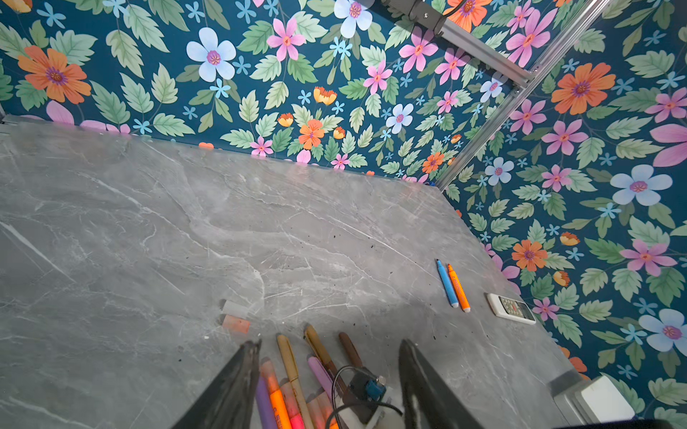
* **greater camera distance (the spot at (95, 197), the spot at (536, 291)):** spot at (536, 291)
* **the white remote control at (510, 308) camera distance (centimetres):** 61
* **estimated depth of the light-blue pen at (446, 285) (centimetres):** 58
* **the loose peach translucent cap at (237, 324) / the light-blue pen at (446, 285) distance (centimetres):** 47
